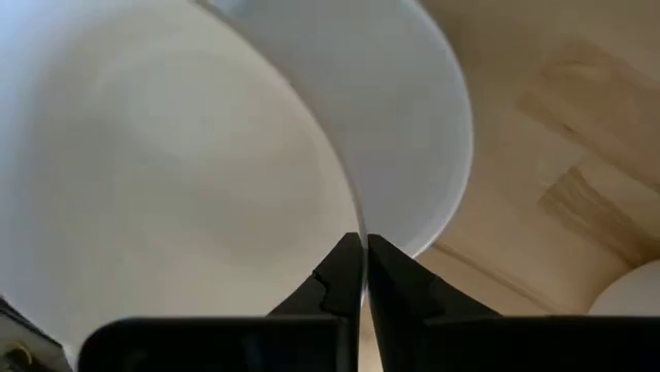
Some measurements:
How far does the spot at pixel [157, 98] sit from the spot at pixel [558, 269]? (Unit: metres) Roughly 0.263m
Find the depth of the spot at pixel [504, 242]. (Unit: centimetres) Roughly 22.9cm
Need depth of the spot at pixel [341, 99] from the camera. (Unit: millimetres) Roughly 217mm
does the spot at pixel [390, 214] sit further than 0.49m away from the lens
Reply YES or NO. NO
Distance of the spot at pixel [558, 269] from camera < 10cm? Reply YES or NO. NO
